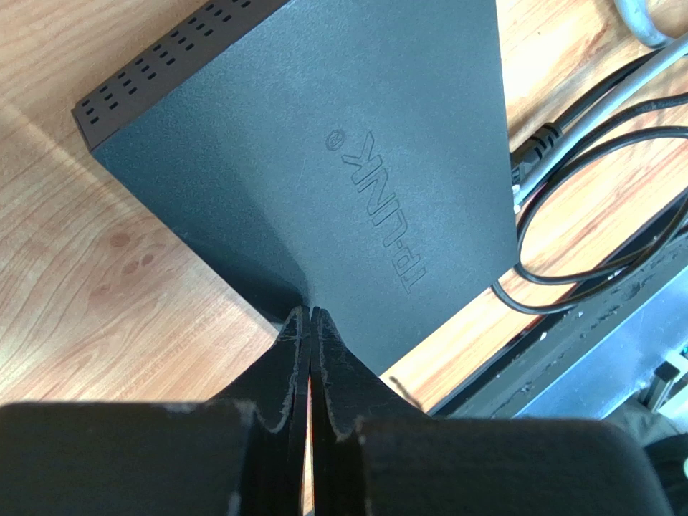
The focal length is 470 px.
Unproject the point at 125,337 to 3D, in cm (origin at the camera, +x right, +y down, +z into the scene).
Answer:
(-7.3, 2.6, 15.0)

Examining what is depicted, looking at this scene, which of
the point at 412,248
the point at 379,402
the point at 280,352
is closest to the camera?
the point at 379,402

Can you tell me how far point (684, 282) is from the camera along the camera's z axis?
1.718 ft

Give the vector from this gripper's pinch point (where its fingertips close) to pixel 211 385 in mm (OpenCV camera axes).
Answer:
(-45, 33, 42)

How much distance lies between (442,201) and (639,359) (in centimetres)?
64.2

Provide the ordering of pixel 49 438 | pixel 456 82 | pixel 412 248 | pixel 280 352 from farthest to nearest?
pixel 412 248 → pixel 456 82 → pixel 280 352 → pixel 49 438

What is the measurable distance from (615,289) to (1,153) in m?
0.45

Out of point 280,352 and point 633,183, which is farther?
point 633,183

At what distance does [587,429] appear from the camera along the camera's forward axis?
0.03 m

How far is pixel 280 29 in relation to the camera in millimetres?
94

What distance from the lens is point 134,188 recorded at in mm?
95

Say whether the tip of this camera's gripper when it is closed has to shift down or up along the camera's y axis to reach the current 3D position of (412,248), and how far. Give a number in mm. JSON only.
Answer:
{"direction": "up", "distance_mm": 24}

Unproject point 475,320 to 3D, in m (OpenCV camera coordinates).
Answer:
(0.082, 0.040, 0.298)

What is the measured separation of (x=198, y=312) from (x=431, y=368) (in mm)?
187

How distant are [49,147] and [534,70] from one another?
0.17 m

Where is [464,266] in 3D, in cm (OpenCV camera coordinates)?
(4.8, 0.4, 19.2)

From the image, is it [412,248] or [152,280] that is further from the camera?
[412,248]

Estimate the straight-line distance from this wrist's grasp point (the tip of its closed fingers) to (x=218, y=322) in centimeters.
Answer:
4.2

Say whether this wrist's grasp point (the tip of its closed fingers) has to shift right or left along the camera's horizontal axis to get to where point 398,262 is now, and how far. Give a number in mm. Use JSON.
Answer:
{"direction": "right", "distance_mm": 29}

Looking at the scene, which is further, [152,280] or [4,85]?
[152,280]

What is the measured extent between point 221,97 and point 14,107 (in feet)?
0.15

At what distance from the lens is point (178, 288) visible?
0.493ft

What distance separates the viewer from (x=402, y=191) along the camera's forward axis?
14.5 centimetres

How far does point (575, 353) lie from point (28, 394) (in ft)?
1.48

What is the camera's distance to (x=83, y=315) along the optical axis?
13.6 cm

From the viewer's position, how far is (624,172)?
28.7 centimetres

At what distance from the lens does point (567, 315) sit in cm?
38.9
